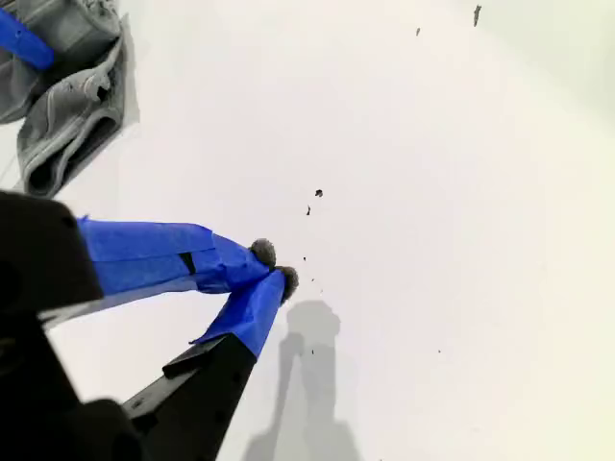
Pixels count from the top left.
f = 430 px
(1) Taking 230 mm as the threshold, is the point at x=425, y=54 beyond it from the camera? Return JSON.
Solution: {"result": false}
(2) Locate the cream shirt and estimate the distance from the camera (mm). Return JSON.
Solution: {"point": null, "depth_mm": null}
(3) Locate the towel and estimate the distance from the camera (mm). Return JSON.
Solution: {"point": [68, 125], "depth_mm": 298}
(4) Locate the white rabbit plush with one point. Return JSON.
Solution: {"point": null}
